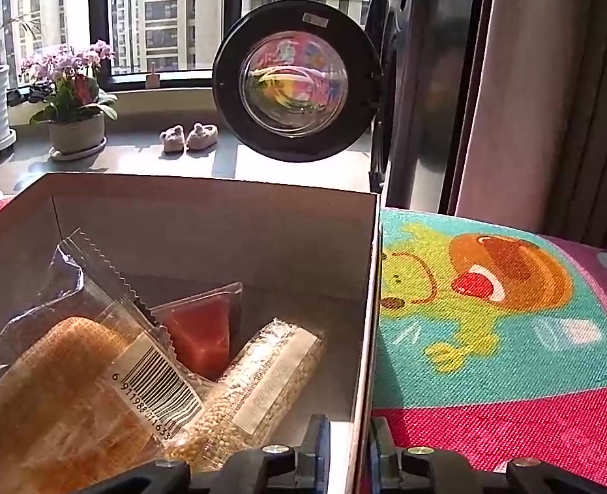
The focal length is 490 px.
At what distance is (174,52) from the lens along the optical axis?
2.211m

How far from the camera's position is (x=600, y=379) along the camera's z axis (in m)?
0.213

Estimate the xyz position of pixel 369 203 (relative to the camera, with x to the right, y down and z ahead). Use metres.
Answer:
(0.032, -0.021, 0.237)

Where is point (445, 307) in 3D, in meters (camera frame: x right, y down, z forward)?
(0.079, 0.033, 0.262)

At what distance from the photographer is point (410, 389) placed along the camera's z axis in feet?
0.701

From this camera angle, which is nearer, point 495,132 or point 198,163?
point 495,132

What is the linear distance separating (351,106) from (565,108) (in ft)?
3.406

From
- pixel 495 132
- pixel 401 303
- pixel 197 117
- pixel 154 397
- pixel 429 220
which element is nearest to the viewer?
pixel 154 397

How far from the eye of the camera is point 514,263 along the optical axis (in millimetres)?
301

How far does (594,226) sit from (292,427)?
413 millimetres

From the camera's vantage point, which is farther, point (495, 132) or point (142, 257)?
point (495, 132)

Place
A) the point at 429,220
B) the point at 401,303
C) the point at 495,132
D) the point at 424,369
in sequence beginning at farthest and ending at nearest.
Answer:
the point at 495,132
the point at 429,220
the point at 401,303
the point at 424,369

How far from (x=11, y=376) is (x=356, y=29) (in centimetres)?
133.2

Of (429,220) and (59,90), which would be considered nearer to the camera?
(429,220)

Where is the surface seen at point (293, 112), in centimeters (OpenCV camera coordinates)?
(-3.6, -41.3, 145.9)

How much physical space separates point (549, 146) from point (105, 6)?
233.9 centimetres

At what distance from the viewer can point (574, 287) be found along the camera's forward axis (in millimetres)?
280

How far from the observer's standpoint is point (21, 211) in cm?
23.6

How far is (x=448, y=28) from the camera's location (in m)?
0.589

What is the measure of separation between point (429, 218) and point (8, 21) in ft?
8.263

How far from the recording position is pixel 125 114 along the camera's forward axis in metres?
2.206

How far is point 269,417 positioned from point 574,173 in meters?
0.387

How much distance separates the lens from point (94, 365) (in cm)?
13.8
